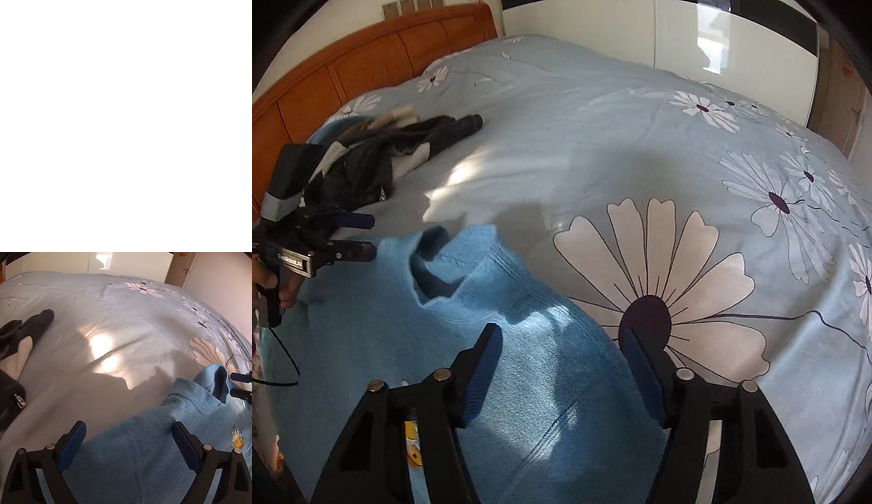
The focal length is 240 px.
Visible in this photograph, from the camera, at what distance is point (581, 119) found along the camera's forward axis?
1.186ft

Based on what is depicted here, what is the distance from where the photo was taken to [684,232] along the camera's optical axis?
0.606 feet

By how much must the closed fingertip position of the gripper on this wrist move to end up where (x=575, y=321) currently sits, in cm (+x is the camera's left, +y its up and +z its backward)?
(-0.8, 0.5, -0.4)

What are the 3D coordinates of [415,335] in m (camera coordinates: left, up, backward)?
(0.103, -0.048, -0.142)

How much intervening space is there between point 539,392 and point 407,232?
0.738 feet

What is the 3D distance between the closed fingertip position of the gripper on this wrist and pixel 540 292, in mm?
28

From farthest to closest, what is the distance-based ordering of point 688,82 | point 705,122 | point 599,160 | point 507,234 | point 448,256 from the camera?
point 688,82 > point 705,122 > point 599,160 > point 507,234 > point 448,256

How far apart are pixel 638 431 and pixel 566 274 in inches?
4.50

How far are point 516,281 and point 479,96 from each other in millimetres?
748

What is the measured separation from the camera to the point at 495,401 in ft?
0.375

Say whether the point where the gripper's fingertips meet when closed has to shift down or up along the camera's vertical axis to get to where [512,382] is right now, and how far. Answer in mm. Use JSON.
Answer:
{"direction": "down", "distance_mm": 28}

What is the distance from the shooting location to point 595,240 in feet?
0.611

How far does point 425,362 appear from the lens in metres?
0.131

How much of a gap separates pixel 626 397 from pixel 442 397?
89mm

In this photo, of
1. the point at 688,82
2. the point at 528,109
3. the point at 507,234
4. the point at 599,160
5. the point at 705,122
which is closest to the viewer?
the point at 507,234

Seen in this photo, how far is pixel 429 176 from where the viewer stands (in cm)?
30.6

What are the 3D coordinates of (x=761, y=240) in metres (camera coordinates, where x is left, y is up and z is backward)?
(-0.197, 0.026, -0.170)

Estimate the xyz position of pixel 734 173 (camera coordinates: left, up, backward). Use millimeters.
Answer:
(-238, 129, -245)

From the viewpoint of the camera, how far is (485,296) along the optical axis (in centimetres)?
13.5

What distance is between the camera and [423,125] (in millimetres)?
385

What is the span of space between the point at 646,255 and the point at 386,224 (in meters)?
0.304

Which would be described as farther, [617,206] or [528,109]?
[528,109]

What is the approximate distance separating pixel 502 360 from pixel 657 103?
0.575 meters

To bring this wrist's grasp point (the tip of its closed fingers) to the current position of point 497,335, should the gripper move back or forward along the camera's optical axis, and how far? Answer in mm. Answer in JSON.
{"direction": "back", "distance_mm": 24}

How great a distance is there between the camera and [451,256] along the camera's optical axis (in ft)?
0.491

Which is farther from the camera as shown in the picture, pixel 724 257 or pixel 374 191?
pixel 374 191

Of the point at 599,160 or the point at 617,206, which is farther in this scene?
the point at 599,160
